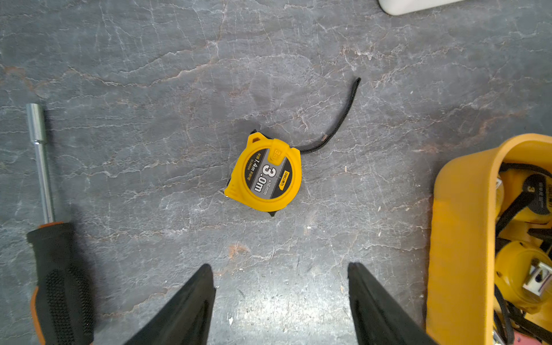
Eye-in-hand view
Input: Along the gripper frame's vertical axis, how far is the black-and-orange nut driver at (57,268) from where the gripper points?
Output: 4.2 cm down
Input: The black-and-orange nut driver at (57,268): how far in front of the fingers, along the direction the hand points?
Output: Approximately 3.6 cm
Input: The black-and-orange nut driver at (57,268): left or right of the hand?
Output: Left
